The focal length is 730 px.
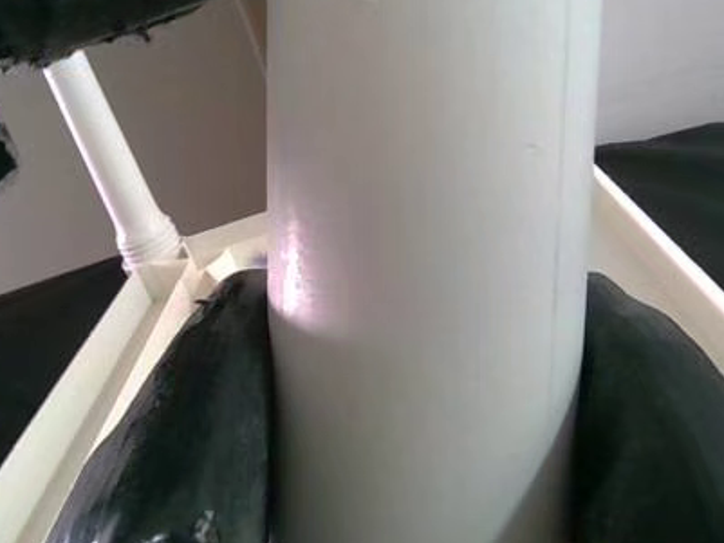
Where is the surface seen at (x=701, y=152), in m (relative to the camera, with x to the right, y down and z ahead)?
(0.240, -0.085, 0.521)

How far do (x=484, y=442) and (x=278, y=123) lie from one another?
38 millimetres

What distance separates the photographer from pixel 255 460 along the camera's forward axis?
0.222 ft

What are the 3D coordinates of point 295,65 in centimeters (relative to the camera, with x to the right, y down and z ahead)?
(-0.7, -2.1, 7.2)

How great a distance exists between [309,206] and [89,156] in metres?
0.537

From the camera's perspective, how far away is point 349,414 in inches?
2.79

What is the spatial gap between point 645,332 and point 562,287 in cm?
1.0

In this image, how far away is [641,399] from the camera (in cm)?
6.7

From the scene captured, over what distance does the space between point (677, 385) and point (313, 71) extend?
4.5 cm

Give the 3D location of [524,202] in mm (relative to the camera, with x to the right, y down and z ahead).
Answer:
(15, -6, 67)

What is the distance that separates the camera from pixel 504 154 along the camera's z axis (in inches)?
2.60

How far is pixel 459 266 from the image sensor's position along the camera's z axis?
0.219 feet

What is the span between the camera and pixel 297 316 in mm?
74

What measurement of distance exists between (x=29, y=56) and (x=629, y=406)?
0.068 m

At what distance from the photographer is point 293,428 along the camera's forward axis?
7.5 cm

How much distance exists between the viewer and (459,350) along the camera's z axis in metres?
0.068

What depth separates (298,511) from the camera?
7.6cm

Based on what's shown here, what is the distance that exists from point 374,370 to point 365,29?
31 millimetres
